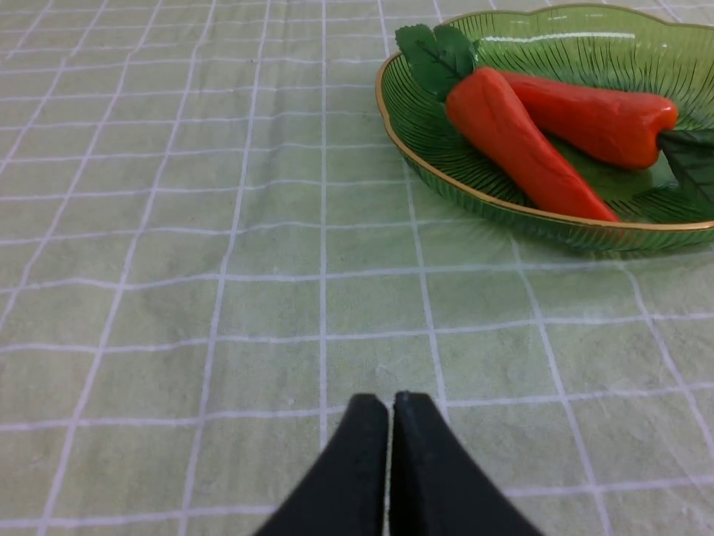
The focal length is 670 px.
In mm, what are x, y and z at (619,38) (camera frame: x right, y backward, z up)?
(176, -450, 154)

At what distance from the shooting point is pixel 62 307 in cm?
31.6

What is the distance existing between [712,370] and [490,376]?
91 millimetres

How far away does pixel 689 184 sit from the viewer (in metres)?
0.34

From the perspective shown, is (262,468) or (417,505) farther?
(262,468)

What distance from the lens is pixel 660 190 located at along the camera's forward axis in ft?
1.20

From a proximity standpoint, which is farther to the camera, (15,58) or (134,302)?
(15,58)

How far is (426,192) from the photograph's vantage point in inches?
14.75

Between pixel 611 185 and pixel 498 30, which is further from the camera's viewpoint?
pixel 498 30

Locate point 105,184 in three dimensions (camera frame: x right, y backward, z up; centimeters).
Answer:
(-14.4, -39.1, 4.7)

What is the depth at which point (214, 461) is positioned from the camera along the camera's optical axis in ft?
0.83

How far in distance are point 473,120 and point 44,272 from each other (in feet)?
0.79

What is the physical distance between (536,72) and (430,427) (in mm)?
400

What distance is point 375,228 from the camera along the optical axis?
13.87 inches

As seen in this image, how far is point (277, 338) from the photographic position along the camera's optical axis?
29.6cm

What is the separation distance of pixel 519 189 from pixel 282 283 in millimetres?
145

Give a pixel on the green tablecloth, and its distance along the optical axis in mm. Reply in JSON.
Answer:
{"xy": [120, 297], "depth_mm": 320}

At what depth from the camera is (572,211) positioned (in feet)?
1.08
